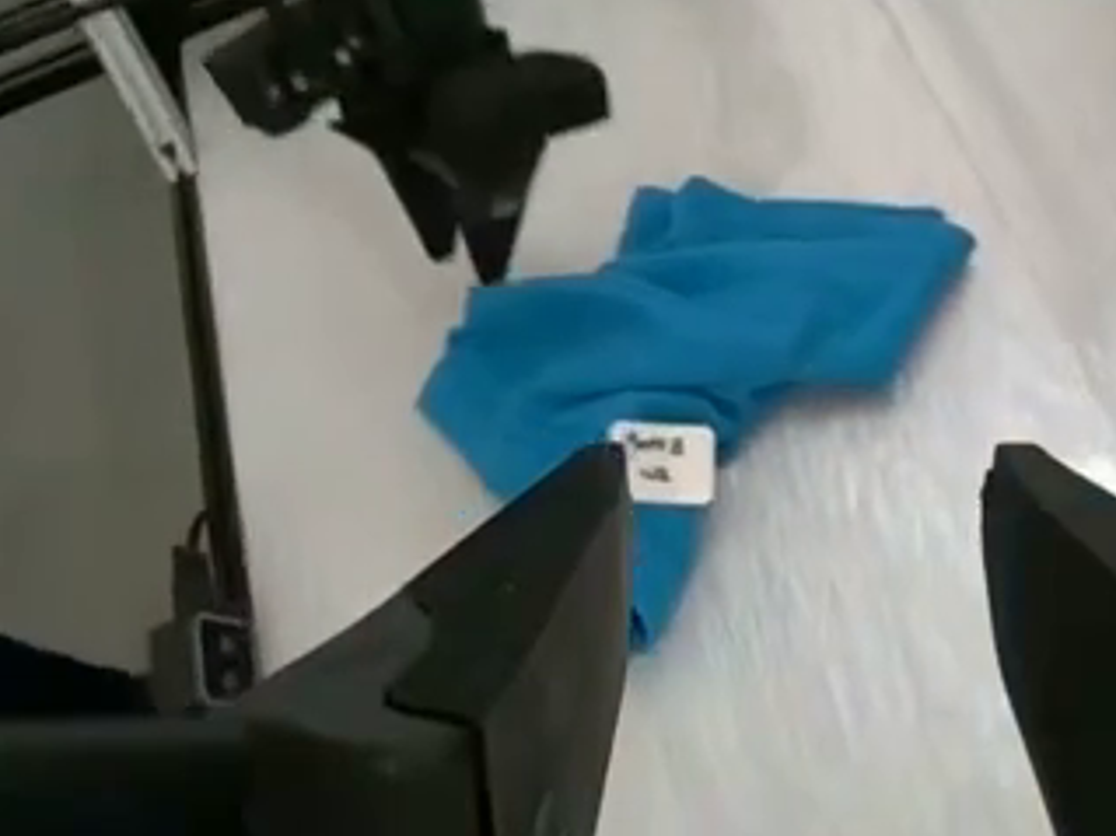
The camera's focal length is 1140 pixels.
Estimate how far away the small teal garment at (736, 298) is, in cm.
57.2
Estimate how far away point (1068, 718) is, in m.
0.086
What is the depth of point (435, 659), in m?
0.065
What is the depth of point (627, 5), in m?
0.677
